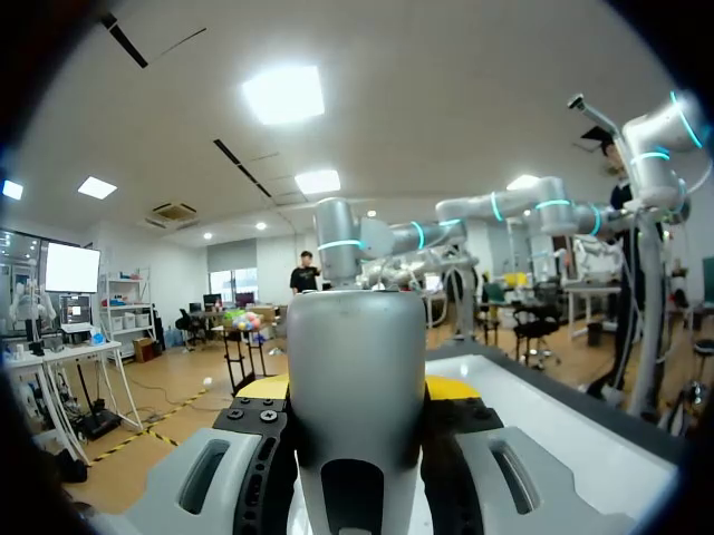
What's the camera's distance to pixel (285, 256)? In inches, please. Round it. Approximately 196 in
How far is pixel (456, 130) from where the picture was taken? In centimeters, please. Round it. Approximately 215 cm
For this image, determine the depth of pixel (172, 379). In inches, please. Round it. Approximately 83 in
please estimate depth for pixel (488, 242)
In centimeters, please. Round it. Approximately 468 cm
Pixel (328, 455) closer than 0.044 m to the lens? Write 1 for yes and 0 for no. 0
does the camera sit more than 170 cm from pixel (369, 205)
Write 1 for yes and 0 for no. 1
